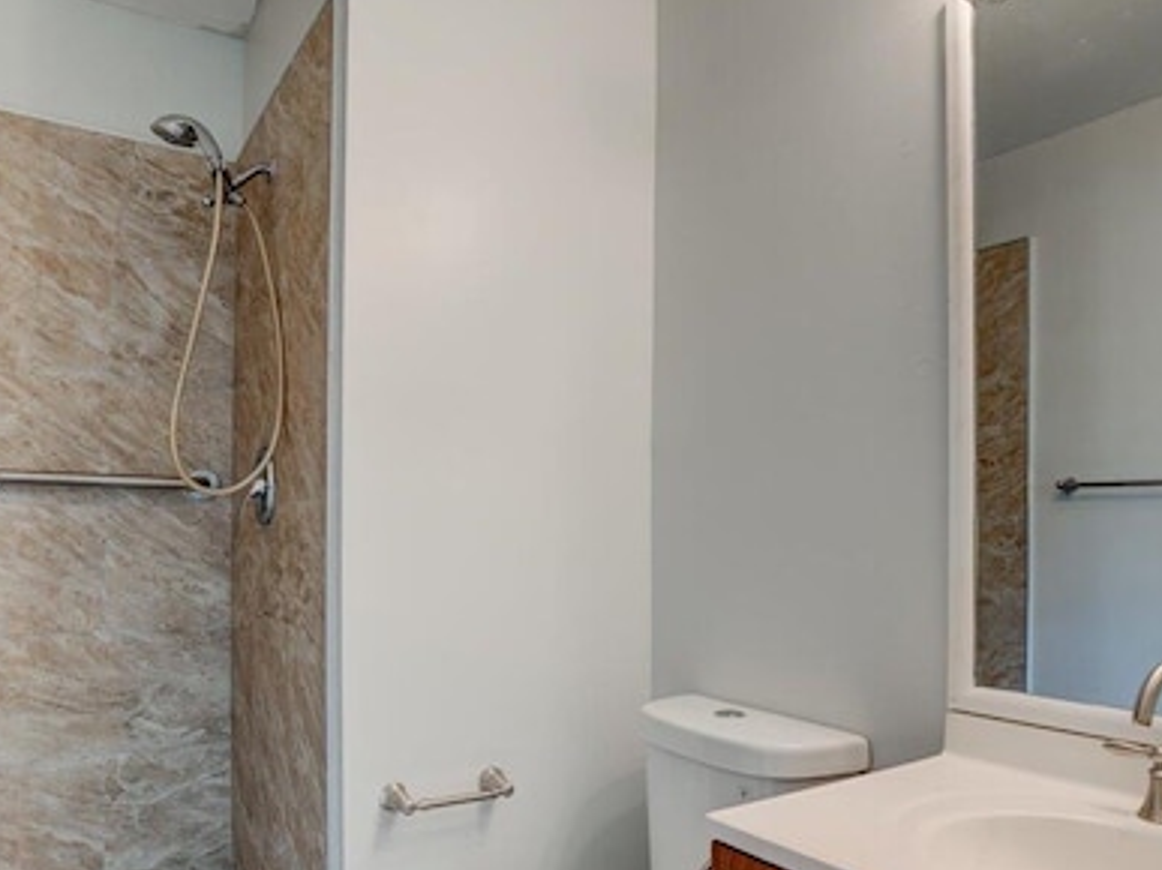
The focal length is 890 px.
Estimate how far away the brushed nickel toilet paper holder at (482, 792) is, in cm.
167.3
